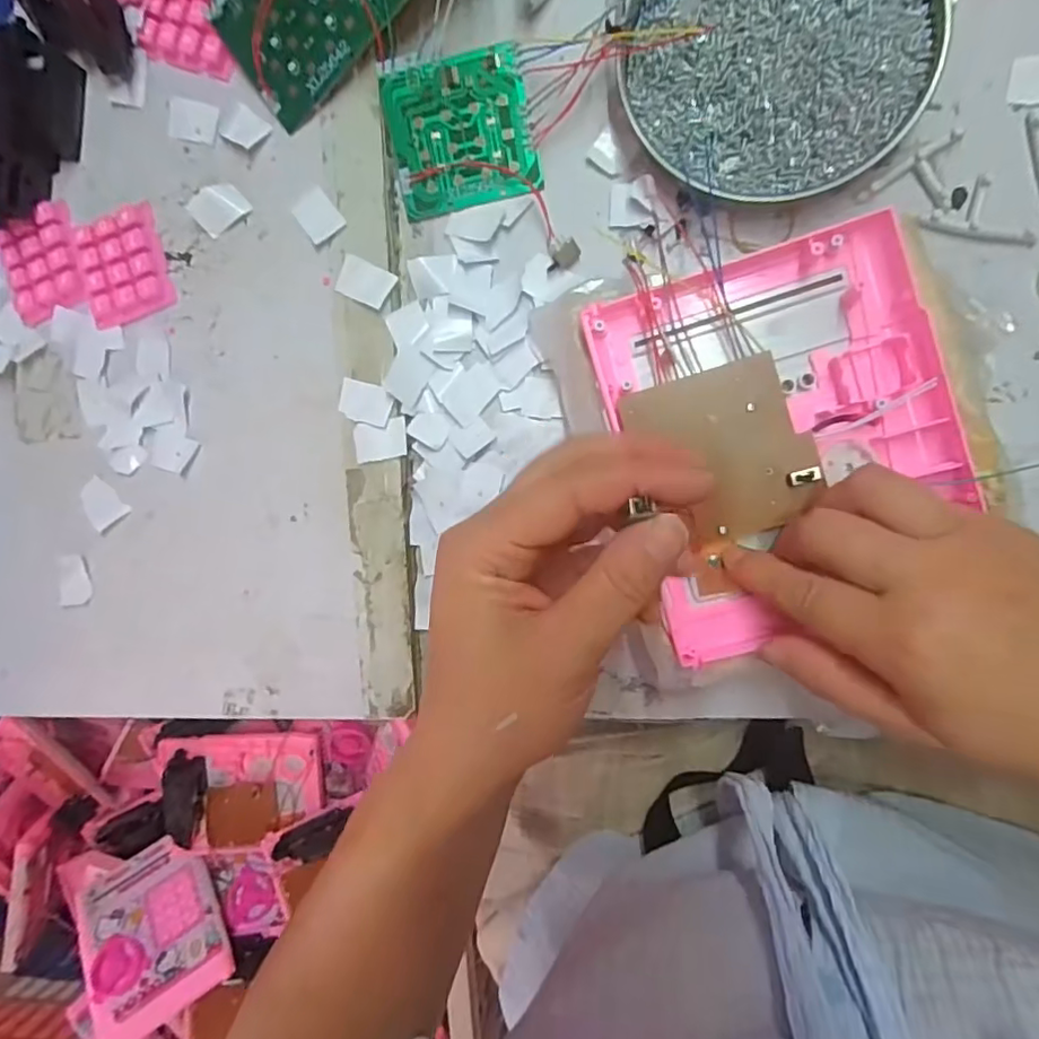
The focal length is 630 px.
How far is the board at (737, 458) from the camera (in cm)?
27.2
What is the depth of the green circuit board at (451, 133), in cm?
31.8
